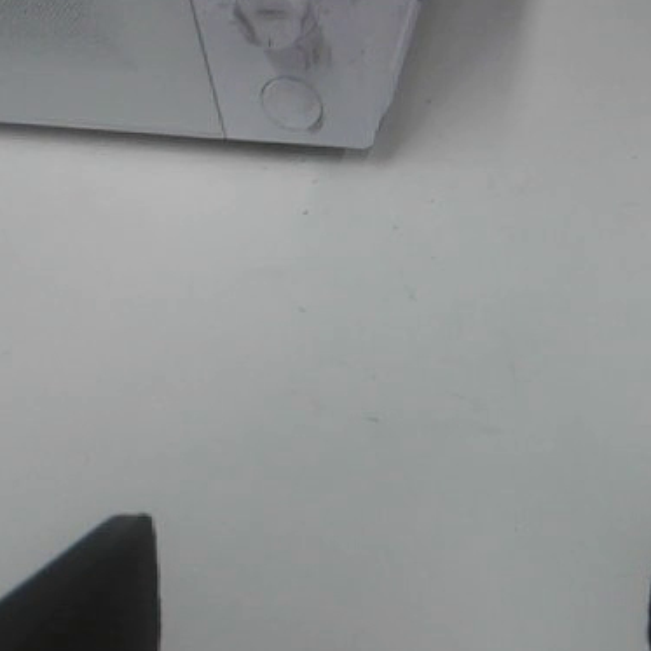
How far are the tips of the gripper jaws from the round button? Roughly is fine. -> Approx. 419 mm.
